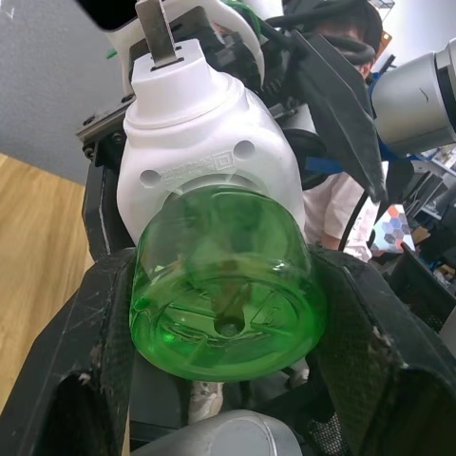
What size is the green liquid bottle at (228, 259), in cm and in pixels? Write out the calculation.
True size ≈ 4.7 cm
Endpoints: (228, 186), (228, 381)
Apparent size = 381 − 186 = 195 px
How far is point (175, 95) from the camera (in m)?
0.10
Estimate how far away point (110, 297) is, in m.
0.07
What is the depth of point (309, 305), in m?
0.08
